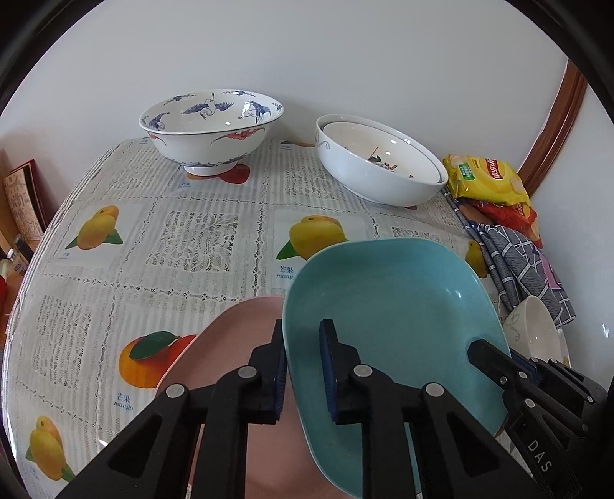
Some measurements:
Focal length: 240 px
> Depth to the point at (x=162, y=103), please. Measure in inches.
8.7 inches
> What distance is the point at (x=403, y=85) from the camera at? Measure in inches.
11.6 inches
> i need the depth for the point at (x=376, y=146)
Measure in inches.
13.6 inches
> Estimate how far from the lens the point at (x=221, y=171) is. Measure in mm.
272 millimeters
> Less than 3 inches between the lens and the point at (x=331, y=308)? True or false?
false
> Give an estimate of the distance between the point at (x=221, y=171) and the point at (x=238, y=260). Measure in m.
0.145 meters
